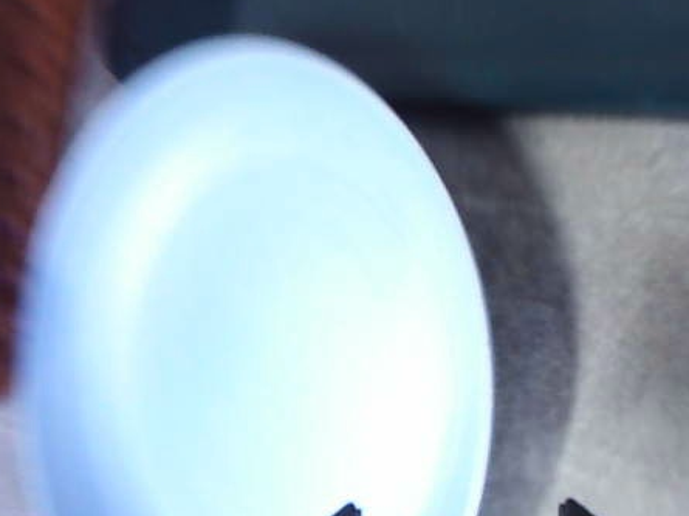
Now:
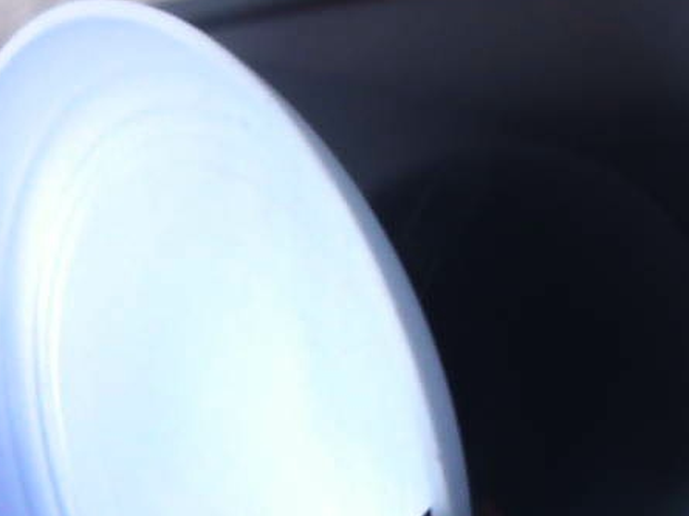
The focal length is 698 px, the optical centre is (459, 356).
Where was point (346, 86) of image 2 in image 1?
out of view
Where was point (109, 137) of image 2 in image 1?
out of view
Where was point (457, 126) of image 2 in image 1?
out of view
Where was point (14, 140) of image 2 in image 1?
out of view
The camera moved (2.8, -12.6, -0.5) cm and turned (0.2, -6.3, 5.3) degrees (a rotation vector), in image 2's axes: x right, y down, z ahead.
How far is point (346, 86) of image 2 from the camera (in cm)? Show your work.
In image 1: out of view, so can't triangulate
Depth ≈ 19.3 cm
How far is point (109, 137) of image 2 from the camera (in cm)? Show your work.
In image 1: out of view, so can't triangulate
Depth ≈ 16.6 cm
